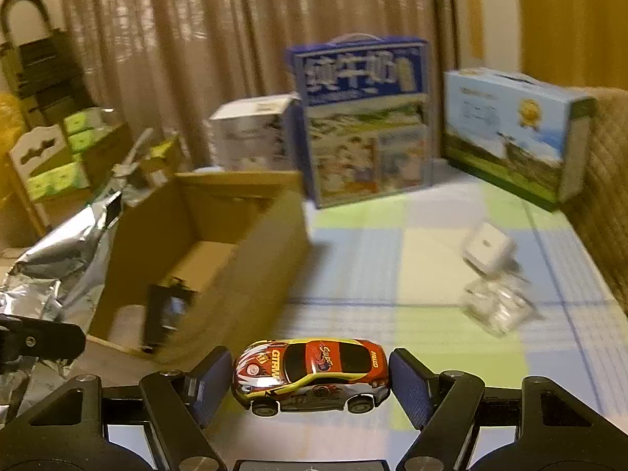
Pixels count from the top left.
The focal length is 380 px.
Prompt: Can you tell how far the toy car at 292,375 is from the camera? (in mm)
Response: Approximately 126 millimeters

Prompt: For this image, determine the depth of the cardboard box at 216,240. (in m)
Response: Approximately 0.625 meters

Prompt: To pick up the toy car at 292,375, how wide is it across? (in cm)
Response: Approximately 2.6 centimeters

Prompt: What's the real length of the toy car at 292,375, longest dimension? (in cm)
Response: Approximately 5.4 centimeters

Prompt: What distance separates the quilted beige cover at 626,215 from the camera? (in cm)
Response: Approximately 67.7 centimeters

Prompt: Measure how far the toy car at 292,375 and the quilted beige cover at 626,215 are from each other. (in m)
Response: Approximately 0.942 meters

